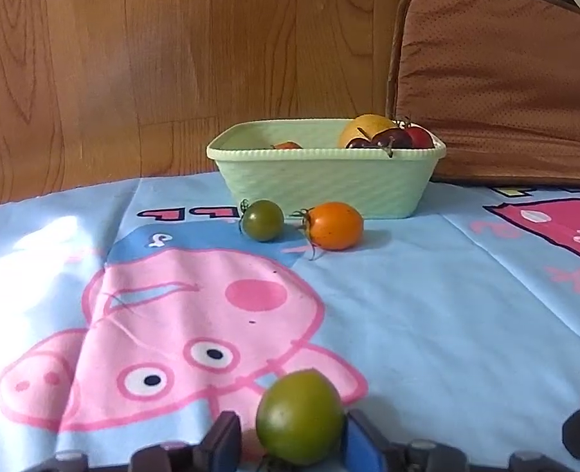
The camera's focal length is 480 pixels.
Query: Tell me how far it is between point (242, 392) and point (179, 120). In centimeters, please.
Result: roughly 40.1 centimeters
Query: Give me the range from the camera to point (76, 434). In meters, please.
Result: roughly 0.155 meters
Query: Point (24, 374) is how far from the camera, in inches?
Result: roughly 7.3 inches
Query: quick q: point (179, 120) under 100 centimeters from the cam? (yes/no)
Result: yes
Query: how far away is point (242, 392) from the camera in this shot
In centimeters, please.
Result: roughly 17.9 centimeters
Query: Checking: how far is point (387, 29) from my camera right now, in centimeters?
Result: roughly 51.2 centimeters
